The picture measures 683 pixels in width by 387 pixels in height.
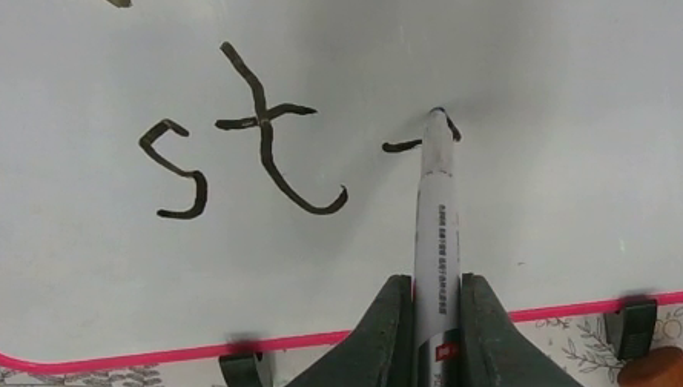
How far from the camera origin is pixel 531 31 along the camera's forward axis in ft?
0.552

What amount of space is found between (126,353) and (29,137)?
103 mm

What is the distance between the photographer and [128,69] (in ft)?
0.596

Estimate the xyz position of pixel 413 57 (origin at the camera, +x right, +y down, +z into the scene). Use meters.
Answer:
(0.019, -0.036, 0.175)

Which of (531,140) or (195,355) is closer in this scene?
(531,140)

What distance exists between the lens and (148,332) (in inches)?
10.12

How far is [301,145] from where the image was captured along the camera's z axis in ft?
0.645

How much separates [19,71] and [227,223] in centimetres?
7.1

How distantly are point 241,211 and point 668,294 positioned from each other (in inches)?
6.29

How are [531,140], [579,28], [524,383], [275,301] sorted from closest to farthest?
[524,383] → [579,28] → [531,140] → [275,301]

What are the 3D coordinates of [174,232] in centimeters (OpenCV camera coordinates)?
(-5.2, 1.3, 22.3)

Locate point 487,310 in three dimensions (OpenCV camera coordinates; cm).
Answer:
(2.6, 2.1, 11.5)

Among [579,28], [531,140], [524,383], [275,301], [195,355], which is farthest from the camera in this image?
[195,355]

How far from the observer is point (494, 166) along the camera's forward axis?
0.199 meters

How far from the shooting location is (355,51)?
17.5 centimetres

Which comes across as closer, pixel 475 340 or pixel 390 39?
pixel 475 340

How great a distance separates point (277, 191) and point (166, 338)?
0.288ft

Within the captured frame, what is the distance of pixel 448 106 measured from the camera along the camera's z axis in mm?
185

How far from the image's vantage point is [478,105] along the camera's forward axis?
18.4cm

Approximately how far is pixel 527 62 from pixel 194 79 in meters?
0.088

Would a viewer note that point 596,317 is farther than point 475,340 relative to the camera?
Yes

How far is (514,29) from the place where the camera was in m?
0.168
